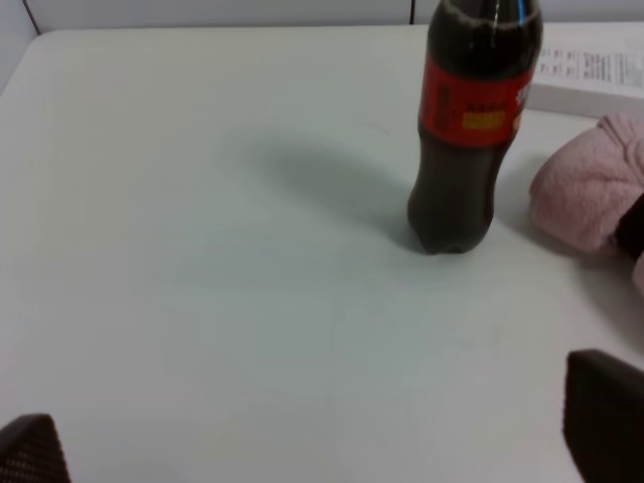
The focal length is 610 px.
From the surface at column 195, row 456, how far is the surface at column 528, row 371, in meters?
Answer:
Roughly 0.205 m.
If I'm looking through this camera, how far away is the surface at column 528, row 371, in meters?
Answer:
Roughly 0.380 m.
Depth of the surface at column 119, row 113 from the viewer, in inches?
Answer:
Roughly 22.3 in.
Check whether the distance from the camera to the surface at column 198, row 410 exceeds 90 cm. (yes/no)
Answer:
No.
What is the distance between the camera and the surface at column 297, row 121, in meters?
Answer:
Roughly 0.554 m.
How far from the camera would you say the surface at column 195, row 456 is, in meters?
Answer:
Roughly 0.351 m.
